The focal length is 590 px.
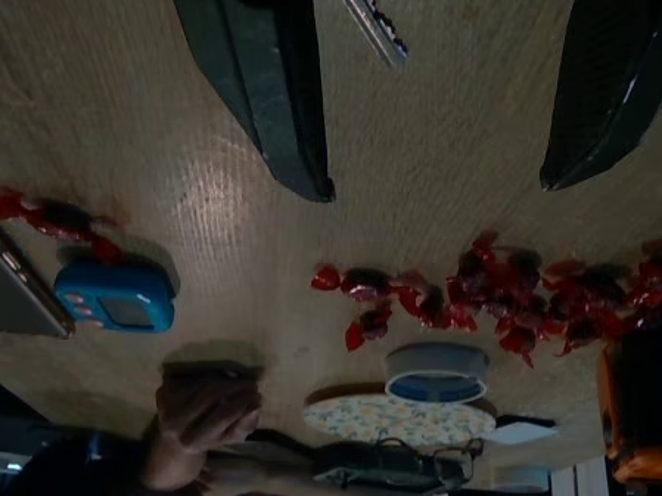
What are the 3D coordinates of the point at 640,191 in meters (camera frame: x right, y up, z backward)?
(0.130, 0.024, -0.237)

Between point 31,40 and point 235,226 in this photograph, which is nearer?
point 31,40

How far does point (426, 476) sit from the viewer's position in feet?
2.512

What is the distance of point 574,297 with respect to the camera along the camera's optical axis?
0.313 meters

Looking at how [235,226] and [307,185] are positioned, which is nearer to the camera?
[307,185]

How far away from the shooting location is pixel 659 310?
1.059 feet

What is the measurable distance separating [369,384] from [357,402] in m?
0.042

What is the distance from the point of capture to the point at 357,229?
0.966ft

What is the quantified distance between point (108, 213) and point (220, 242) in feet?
0.190

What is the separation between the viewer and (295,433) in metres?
0.744

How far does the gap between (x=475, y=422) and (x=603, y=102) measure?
554mm

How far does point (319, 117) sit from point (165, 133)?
0.559 ft

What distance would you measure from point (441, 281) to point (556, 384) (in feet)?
0.713

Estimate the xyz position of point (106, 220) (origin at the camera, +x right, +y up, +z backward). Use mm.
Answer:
(-117, 14, -321)

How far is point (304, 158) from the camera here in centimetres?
9.0

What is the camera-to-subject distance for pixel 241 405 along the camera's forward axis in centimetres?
51.1

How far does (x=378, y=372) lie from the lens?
0.498 metres

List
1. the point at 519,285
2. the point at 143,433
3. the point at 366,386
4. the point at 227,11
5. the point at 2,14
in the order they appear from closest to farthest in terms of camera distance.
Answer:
the point at 227,11
the point at 2,14
the point at 519,285
the point at 366,386
the point at 143,433

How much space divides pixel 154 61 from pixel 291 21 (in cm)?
15.5

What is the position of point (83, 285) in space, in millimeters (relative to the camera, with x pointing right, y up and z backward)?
(-141, -22, -349)

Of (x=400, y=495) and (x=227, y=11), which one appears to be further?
(x=400, y=495)

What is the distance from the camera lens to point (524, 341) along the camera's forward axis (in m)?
0.374

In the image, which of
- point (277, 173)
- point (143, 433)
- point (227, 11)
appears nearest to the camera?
point (227, 11)
